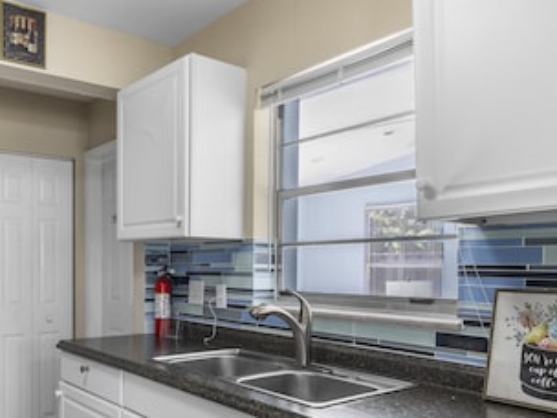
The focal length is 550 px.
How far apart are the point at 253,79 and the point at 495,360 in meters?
1.53

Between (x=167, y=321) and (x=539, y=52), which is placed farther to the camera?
(x=167, y=321)

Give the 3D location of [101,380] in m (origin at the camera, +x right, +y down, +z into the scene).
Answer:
(-0.70, 0.68, 2.03)

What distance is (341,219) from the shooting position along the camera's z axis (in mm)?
2313

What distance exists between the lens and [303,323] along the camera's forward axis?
206 cm

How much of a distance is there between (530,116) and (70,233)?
2931 millimetres

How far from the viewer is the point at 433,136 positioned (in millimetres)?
1494

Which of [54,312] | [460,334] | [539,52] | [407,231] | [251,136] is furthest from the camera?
[54,312]

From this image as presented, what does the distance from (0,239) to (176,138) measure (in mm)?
1625

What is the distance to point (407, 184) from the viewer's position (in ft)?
6.86

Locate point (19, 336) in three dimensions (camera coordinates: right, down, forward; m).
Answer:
(-1.65, 0.80, 3.20)

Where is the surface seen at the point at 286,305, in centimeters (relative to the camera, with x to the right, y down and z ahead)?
(3, 42, 238)

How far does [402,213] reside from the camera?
211 cm

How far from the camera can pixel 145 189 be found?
8.12ft

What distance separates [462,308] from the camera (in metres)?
1.76

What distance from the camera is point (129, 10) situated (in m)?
2.60

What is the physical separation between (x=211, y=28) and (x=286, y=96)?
67 centimetres

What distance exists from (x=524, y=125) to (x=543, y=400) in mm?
680

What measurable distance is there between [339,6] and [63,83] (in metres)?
1.36

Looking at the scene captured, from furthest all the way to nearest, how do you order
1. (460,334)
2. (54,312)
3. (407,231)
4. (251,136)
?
(54,312) → (251,136) → (407,231) → (460,334)

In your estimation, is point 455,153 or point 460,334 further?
point 460,334

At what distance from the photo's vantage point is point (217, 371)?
2.19 meters

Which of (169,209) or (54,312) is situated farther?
(54,312)
